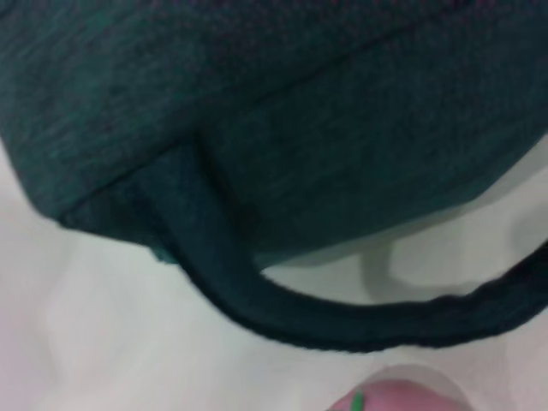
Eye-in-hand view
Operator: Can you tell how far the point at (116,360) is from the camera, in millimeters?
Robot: about 281 millimeters
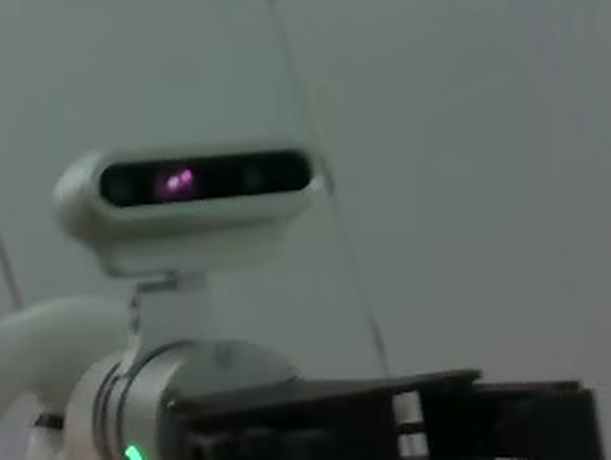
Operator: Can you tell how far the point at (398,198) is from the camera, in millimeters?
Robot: about 1357 millimeters
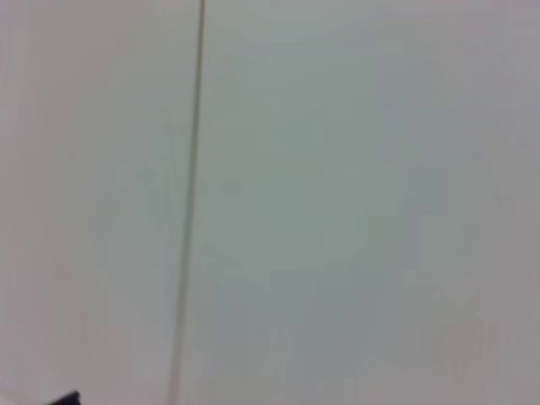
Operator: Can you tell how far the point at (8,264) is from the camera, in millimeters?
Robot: about 491 millimeters
